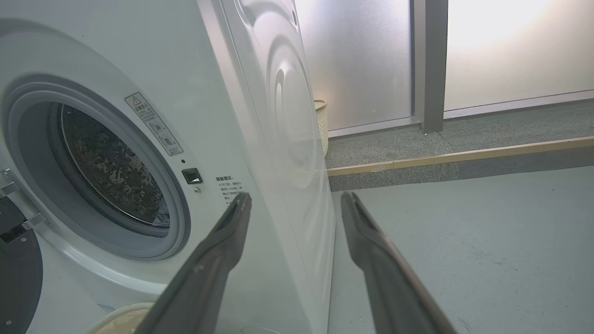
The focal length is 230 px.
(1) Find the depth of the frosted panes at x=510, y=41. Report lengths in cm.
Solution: 91.9 cm
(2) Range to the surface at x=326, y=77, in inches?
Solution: 43.7 in
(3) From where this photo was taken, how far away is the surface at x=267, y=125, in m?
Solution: 0.304 m
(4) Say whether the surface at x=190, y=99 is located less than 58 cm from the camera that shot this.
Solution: yes
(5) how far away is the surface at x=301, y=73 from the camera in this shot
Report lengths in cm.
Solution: 50.1 cm
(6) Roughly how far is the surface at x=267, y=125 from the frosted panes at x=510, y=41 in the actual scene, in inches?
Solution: 48.6 in
